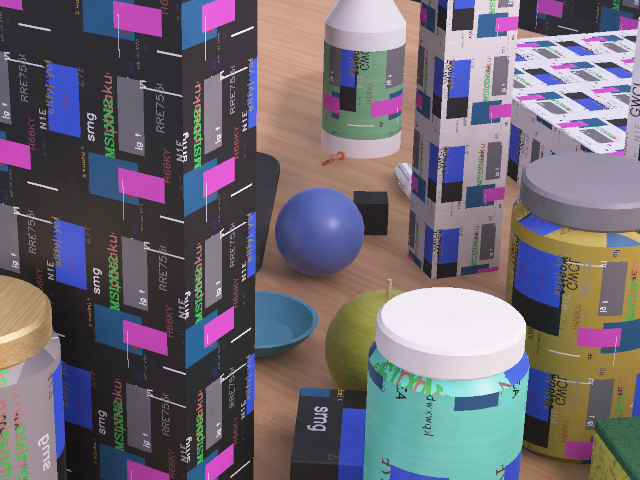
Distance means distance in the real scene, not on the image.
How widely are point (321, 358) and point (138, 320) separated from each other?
0.760ft

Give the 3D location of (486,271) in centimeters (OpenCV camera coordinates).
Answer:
(10.7, 2.0, 96.7)

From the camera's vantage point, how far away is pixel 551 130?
1.06 m

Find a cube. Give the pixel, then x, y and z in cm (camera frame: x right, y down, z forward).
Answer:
(373,211), at (3.6, -1.9, 101.2)

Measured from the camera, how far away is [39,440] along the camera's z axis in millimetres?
626

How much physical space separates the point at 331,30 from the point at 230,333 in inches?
20.22

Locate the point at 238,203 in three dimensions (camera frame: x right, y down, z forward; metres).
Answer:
(-0.035, -0.016, 0.641)

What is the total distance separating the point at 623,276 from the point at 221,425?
0.20m

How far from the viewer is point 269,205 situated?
1038 mm

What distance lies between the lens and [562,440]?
2.446 ft

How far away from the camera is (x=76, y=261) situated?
64.4 cm

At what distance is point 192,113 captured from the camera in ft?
1.95

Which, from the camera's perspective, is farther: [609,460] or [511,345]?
[609,460]

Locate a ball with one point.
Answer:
(319,231)

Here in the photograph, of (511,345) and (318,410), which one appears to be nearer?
(511,345)

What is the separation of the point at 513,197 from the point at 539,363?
14.41 inches

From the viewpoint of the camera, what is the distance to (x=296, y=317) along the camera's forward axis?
881 mm

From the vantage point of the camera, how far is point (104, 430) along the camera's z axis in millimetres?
671
